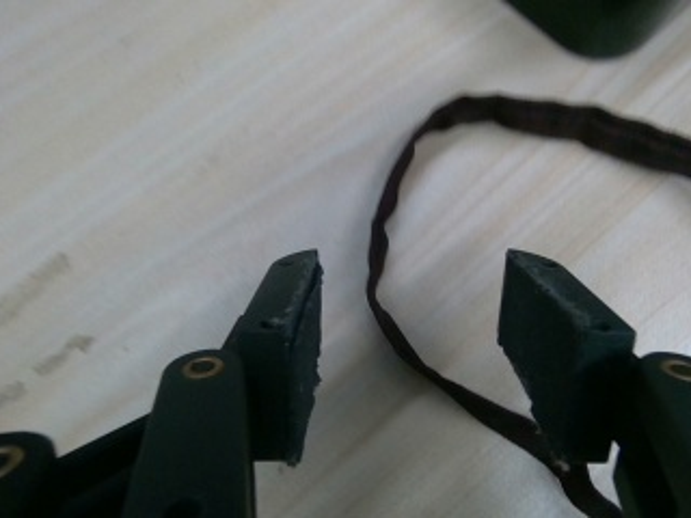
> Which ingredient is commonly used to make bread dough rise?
Yeast
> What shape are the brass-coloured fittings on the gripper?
The brass-coloured fittings are ring-shaped.
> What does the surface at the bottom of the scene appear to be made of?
The surface appears to be made of pale wood or a material with a wood-grain finish.
> Let me check the distance from pixel [413, 471] to the strap near [378, 232]. Measure in millimetres. No need to be exact. Tell me briefly.
Best guess: 67 millimeters.
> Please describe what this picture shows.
The picture shows the two dark jaws of an open gripper above a pale, wood-grained surface, with a dark, curving strap or cord lying on it and part of a dark green object at the top right.
